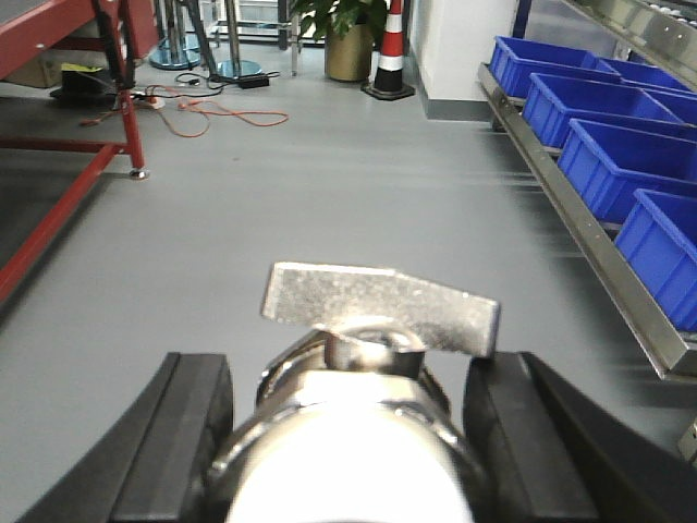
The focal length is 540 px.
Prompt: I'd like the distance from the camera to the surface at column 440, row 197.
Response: Maybe 220.6 centimetres.

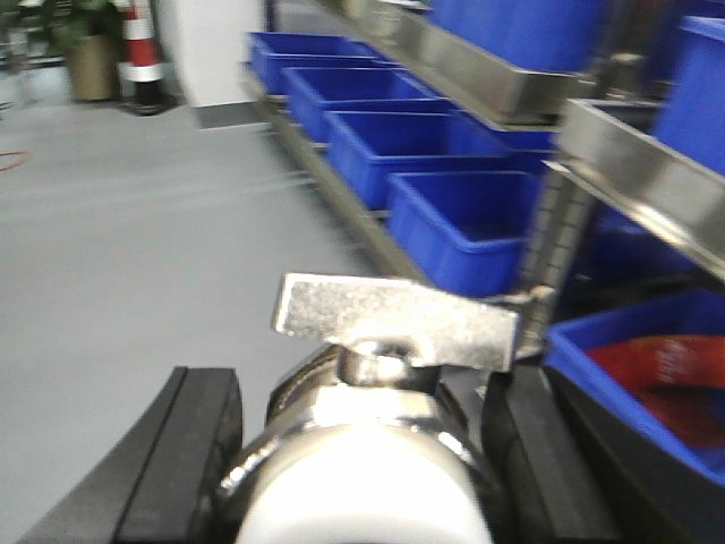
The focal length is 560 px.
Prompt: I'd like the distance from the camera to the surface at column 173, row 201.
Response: Maybe 218.9 centimetres.

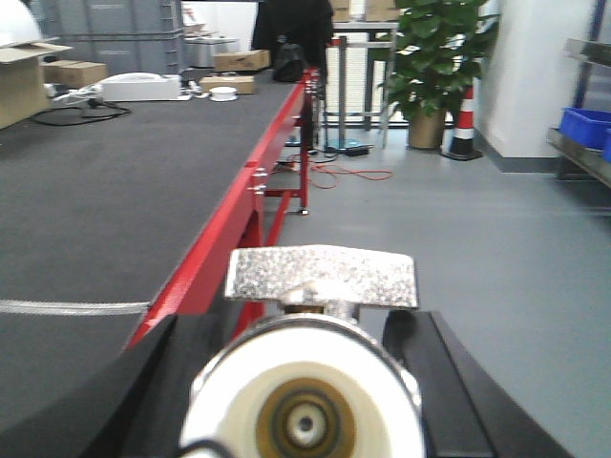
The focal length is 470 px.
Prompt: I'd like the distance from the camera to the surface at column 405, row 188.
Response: Maybe 284.3 centimetres.

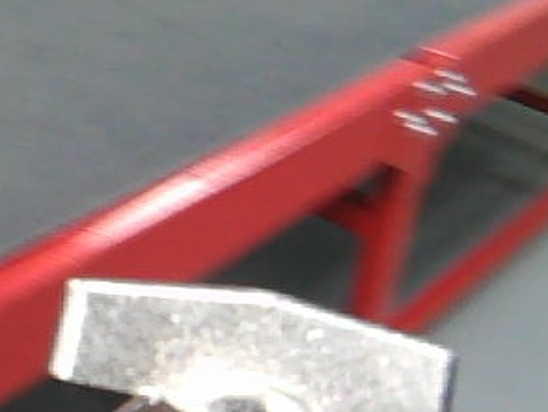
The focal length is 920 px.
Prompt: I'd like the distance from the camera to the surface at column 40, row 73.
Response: Maybe 92.4 centimetres.

